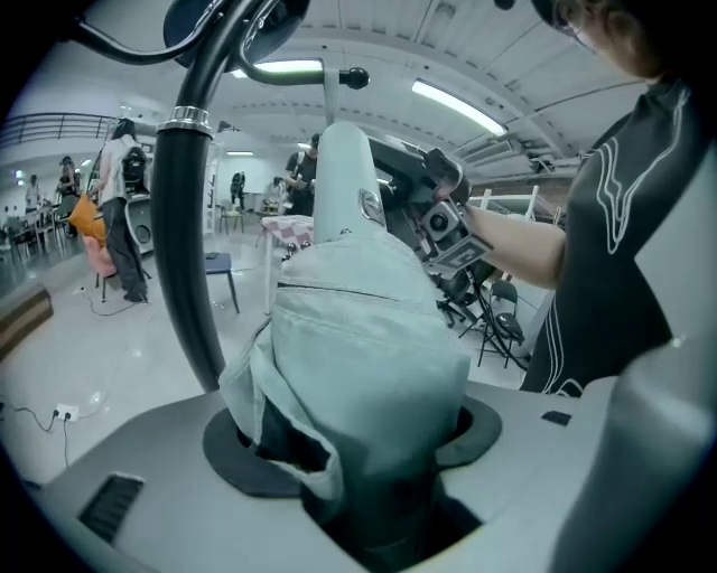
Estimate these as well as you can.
(1) How far from the camera would you say the spot at x=376, y=143 is?
A. 0.06 metres
B. 0.11 metres
C. 0.03 metres
D. 0.21 metres
Solution: B. 0.11 metres
(2) If I'm looking through this camera, how far away is the spot at x=278, y=240?
A. 1.06 metres
B. 1.79 metres
C. 0.62 metres
D. 3.03 metres
Solution: A. 1.06 metres
(3) Camera-to-spot at x=258, y=315 range?
A. 1.25 metres
B. 0.81 metres
C. 1.92 metres
Solution: A. 1.25 metres
